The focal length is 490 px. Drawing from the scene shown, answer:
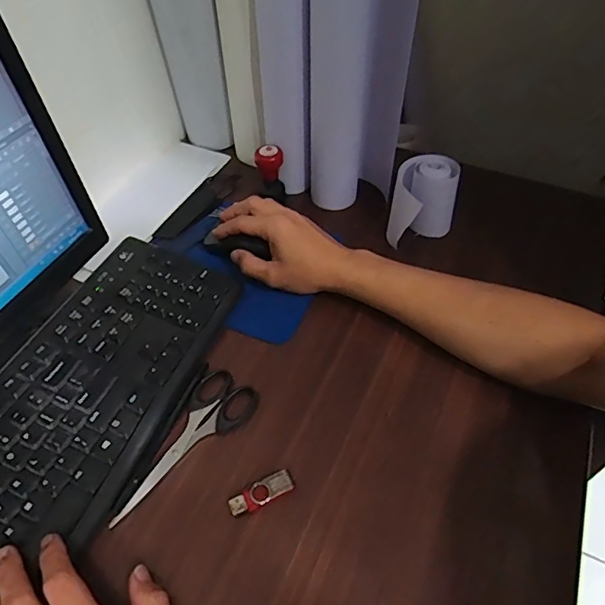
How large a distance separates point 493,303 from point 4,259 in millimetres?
421

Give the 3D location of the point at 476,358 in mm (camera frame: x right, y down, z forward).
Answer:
(166, 53, 466)

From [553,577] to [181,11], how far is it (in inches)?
27.03

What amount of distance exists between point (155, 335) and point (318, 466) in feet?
0.663

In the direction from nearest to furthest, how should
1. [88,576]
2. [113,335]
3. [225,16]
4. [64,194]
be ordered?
[88,576] < [64,194] < [113,335] < [225,16]

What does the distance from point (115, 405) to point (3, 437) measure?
88 millimetres

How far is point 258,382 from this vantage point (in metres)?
0.474

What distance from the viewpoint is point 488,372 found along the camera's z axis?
470mm

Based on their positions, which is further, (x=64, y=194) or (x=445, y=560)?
(x=64, y=194)

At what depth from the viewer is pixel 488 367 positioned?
0.462 meters

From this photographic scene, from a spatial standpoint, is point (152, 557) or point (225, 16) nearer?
point (152, 557)

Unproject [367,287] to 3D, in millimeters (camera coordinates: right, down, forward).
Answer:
(66, -15, 503)

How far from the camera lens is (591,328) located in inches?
16.38

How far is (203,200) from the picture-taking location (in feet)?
2.088

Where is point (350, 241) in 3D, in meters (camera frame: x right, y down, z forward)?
(0.063, -0.081, 0.648)

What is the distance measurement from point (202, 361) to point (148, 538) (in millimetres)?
158

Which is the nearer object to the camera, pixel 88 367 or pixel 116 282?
pixel 88 367

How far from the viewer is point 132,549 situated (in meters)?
0.385

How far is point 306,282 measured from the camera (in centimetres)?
52.4

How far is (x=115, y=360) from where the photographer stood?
1.533 feet

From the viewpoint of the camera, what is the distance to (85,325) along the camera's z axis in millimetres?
485

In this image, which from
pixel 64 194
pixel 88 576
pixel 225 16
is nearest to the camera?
pixel 88 576

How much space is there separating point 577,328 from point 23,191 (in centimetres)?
47.2
